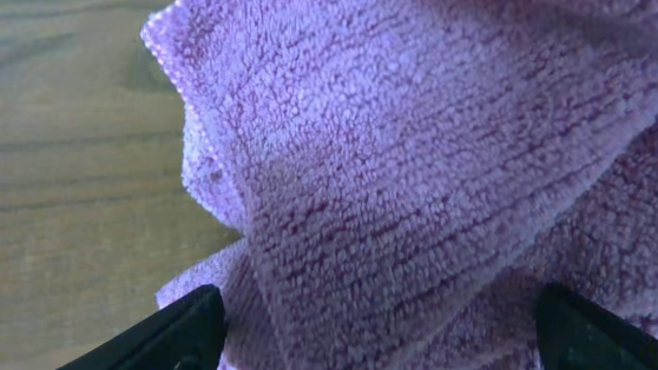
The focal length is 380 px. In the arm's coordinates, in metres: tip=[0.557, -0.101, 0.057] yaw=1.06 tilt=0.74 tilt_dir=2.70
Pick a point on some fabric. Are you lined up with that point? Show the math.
Fabric: at (469, 125)
Spot straight below the gripper: (383, 308)
Gap right in the picture ≈ 0.026 m
Gap up in the picture ≈ 0.046 m
Picture right, in the arm's axes = (cos(yaw), sin(yaw)) = (cos(1.06), sin(1.06)) = (0.489, 0.872)
Picture up, in the arm's axes = (-sin(yaw), cos(yaw)) = (-0.872, 0.489)
Move = gap right × picture right + gap up × picture up = 0.026 × (0.489, 0.872) + 0.046 × (-0.872, 0.489) = (-0.027, 0.045) m
Goal = tip + move = (0.557, -0.101) + (-0.027, 0.045) = (0.530, -0.056) m
Distance to move = √((-0.027)² + 0.045²) = 0.052 m
Lined up (within 0.02 m)? 0.052 ≥ 0.02, so no
